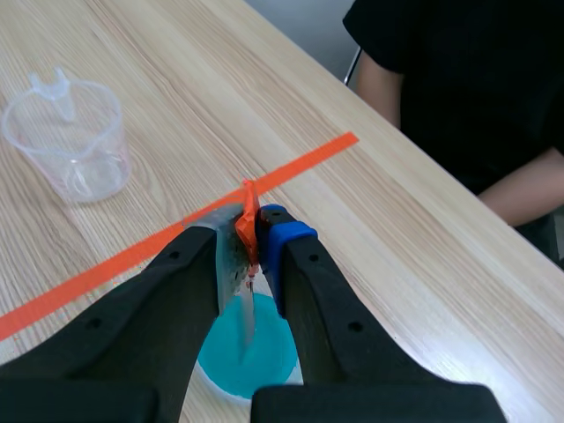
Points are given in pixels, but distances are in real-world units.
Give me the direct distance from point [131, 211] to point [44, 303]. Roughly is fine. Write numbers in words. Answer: Eleven centimetres
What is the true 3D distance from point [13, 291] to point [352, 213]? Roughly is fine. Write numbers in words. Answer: Thirty-three centimetres
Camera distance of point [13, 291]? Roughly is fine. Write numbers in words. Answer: Twenty-nine centimetres
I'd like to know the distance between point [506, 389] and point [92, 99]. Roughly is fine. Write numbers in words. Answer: Forty-seven centimetres
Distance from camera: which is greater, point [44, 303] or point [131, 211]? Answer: Point [131, 211]
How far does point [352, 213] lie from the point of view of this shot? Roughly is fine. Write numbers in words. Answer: Thirty-nine centimetres
